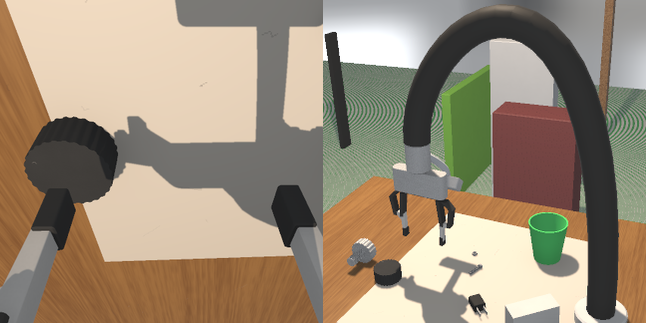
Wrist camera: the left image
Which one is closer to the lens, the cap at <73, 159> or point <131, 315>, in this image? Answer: the cap at <73, 159>
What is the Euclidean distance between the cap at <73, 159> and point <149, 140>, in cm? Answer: 5.0 cm
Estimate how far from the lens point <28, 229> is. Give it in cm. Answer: 25.8 cm
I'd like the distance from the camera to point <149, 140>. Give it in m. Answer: 0.190 m
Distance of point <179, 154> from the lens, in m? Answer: 0.197 m
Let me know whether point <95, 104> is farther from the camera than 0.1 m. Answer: yes
